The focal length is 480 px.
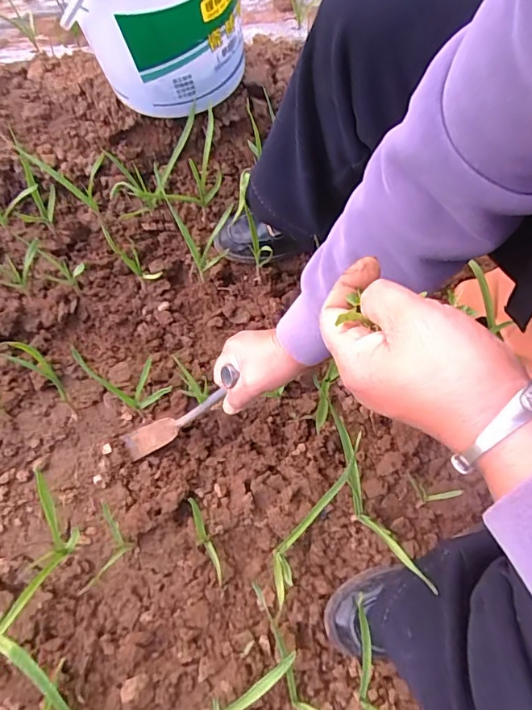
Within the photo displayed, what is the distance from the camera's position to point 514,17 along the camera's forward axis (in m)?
0.214

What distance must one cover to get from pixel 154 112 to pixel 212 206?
17.4 centimetres

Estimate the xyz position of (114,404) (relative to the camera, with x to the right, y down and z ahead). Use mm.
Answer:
(-221, 68, 727)

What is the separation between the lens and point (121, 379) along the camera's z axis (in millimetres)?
714

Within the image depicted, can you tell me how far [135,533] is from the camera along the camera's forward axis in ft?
2.135

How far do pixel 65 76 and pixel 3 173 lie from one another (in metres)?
0.208

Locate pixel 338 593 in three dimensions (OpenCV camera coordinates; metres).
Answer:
(0.093, 0.292, 0.628)

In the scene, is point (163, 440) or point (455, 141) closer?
point (455, 141)

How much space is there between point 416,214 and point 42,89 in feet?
2.658

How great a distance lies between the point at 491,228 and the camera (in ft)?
1.082

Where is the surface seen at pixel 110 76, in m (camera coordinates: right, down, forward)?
(-0.237, -0.430, 0.707)

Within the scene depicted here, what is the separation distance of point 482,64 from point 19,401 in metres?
0.721

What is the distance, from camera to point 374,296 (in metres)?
0.243

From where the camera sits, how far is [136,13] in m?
0.574

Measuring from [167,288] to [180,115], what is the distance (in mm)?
280

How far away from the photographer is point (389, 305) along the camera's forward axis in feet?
0.764

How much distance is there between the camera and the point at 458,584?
0.439m

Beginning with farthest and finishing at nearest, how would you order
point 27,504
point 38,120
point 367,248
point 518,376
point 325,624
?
point 38,120, point 27,504, point 325,624, point 367,248, point 518,376

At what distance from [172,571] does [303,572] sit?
0.558 feet

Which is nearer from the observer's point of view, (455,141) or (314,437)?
(455,141)

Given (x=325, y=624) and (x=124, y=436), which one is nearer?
(x=325, y=624)

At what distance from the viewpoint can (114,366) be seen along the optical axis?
72.9 cm

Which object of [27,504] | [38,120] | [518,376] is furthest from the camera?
[38,120]
